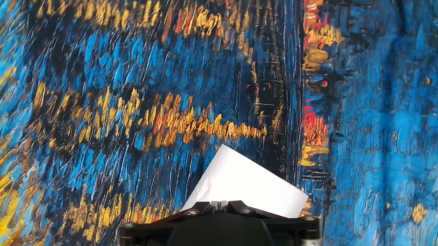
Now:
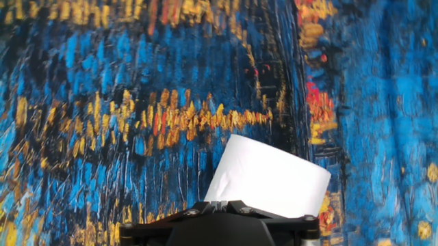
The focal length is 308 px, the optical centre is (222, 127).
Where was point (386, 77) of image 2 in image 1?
[384, 111]
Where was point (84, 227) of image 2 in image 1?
[77, 206]
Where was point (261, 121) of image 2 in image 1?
[255, 136]
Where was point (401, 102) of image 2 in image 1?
[396, 138]
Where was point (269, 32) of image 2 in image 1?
[275, 52]
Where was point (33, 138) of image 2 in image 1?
[46, 119]
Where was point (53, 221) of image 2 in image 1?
[51, 196]
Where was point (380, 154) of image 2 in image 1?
[366, 185]
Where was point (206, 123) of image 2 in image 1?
[203, 129]
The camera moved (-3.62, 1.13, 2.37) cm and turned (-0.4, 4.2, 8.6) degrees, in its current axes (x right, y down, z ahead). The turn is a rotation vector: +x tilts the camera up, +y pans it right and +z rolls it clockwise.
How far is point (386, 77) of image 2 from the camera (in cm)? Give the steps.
Same point in image 1: (384, 111)
Lens distortion: small
With the camera's turn undone = (384, 111) rotated by (0.4, -4.2, -8.6) degrees = (352, 88)
Shift in x = 352 − 386 = -34 px
Pixels from centre = 352 − 222 = 130 px
Depth = (focal length × move right − pixels from centre × move ahead) / shift = (308 × (-3.62) − 130 × 2.37) / (-34) = (-1114.96 − 308.1) / (-34) = -1423.06 / (-34) = 41.9 cm
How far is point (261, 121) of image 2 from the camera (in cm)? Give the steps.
Same point in image 1: (255, 136)
Lens distortion: small
With the camera's turn undone = (255, 136) rotated by (0.4, -4.2, -8.6) degrees = (233, 130)
Shift in x = 233 − 261 = -28 px
Pixels from centre = 233 − 222 = 11 px
Depth = (focal length × move right − pixels from centre × move ahead) / shift = (308 × (-3.62) − 11 × 2.37) / (-28) = (-1114.96 − 26.07) / (-28) = -1141.03 / (-28) = 40.8 cm
